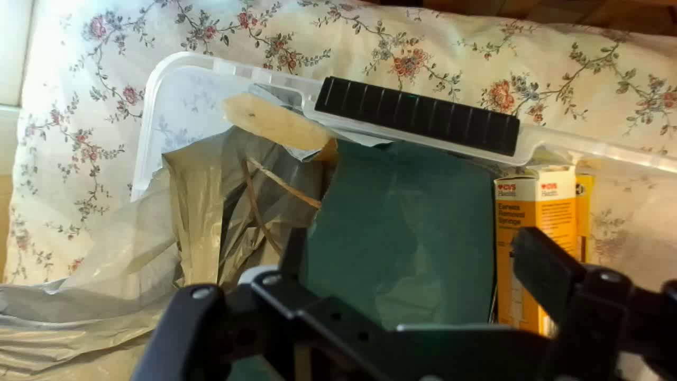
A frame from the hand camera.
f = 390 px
Seen from the camera, the green bag located at (402, 211) lies at a depth of 33 cm.
Along the camera's viewing axis, point (126, 79) is 54 cm out.
Point (527, 132) has a depth from the camera of 33 cm.
From where the picture was taken, the orange syringe box located at (515, 211) is about 32 cm away.
